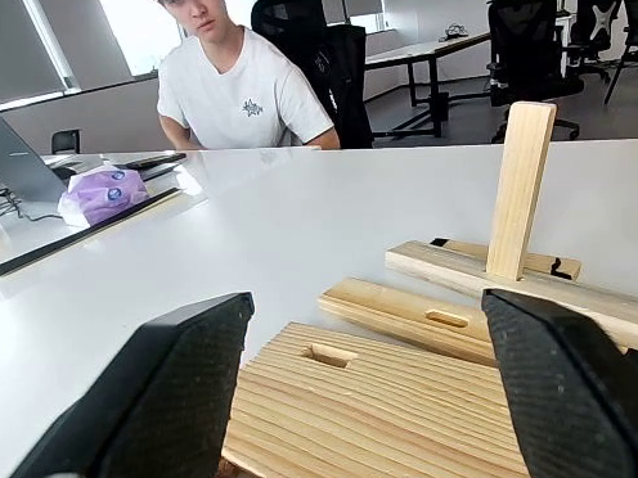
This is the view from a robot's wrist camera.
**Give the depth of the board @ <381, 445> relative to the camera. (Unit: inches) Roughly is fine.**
The board @ <381, 445> sits about 7 inches away.

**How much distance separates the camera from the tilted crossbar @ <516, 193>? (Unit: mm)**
Maybe 272 millimeters.

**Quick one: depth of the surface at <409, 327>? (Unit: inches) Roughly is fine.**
Depth: 10 inches.

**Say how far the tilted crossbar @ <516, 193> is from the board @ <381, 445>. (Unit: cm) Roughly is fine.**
About 20 centimeters apart.

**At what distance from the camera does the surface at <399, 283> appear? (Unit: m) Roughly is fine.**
0.34 meters from the camera.

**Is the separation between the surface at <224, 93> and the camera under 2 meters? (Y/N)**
Y

